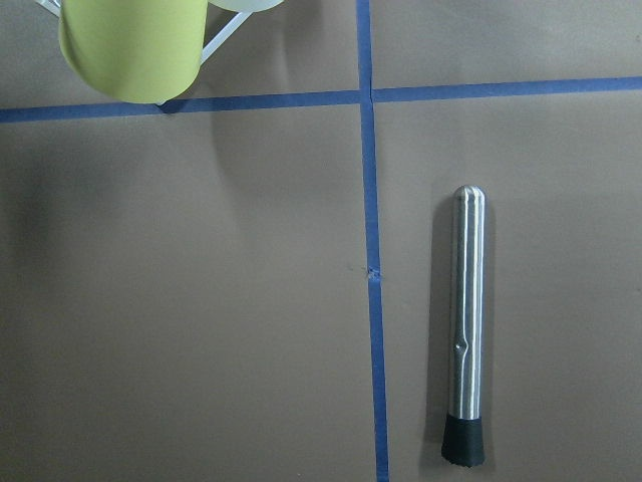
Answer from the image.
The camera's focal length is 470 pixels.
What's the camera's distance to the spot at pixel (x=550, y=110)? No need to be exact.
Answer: 35 centimetres
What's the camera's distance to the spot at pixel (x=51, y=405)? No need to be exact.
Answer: 36 centimetres
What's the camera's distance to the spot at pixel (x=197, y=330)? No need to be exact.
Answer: 36 centimetres
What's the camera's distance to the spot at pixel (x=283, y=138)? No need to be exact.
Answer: 35 centimetres
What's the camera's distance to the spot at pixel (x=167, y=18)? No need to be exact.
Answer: 21 centimetres
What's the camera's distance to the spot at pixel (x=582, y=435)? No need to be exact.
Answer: 37 centimetres
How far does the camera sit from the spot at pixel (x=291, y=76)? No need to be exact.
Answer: 34 centimetres
